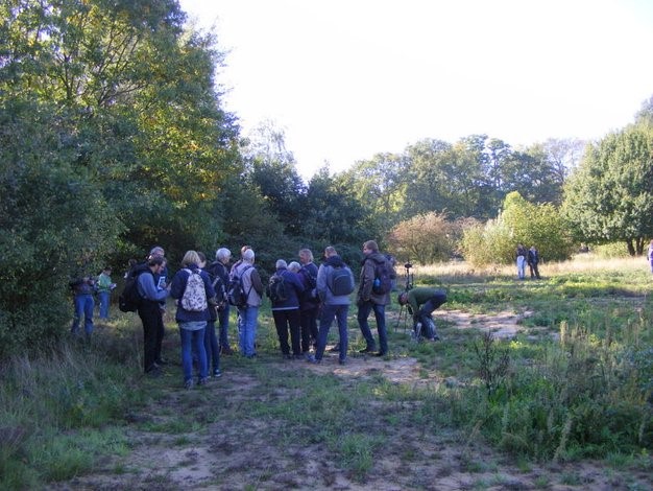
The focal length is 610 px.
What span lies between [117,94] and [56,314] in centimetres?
1136

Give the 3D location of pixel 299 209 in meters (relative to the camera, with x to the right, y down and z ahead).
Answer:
(-1.45, -1.96, 33.09)

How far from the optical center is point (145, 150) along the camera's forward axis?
18234 millimetres

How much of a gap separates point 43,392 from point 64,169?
3.20 meters

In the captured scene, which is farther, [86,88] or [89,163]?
[86,88]

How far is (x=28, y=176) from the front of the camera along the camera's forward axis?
7941 mm

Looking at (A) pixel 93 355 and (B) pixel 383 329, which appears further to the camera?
(B) pixel 383 329

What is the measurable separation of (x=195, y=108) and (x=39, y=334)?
12264 mm

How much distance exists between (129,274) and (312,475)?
5641 mm

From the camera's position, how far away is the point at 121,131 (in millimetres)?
16328

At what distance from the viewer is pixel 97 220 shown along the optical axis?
9133 millimetres

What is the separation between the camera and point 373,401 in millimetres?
6973

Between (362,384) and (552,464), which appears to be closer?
(552,464)

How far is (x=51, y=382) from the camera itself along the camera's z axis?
271 inches

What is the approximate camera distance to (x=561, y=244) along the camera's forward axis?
4097 cm

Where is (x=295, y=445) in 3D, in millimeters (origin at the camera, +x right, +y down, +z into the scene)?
(-279, 1812, 5508)

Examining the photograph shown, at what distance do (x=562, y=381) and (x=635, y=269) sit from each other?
88.6 ft

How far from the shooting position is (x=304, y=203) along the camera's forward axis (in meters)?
33.3

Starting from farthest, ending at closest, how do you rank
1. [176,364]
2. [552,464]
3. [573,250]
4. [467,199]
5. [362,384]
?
[467,199] > [573,250] > [176,364] > [362,384] > [552,464]

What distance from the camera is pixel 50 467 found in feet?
15.5

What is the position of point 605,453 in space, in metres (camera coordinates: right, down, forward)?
(2.37, 1.77, 5.16)

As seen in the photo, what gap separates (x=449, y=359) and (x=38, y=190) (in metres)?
6.37

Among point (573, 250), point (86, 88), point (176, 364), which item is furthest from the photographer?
point (573, 250)
